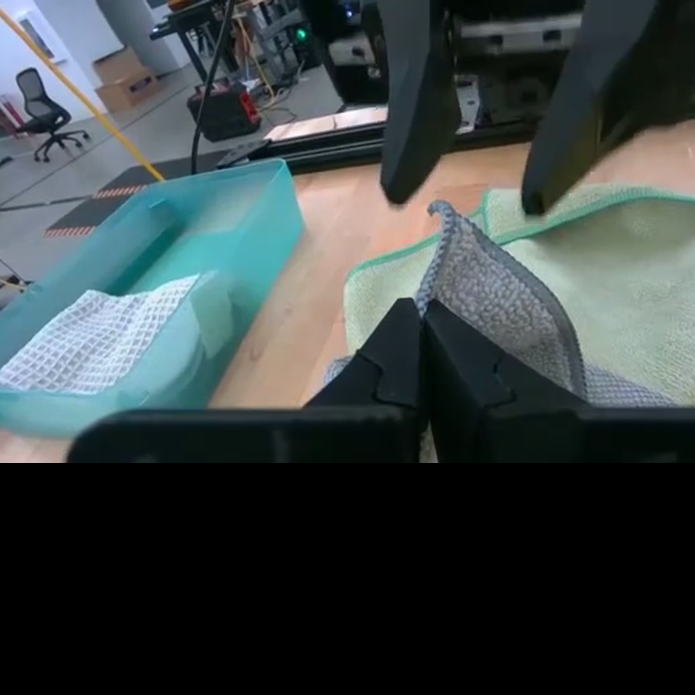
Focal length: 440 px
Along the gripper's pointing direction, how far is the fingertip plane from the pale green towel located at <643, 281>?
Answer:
0.121 m.
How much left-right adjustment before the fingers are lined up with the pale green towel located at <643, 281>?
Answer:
0.135 m right.
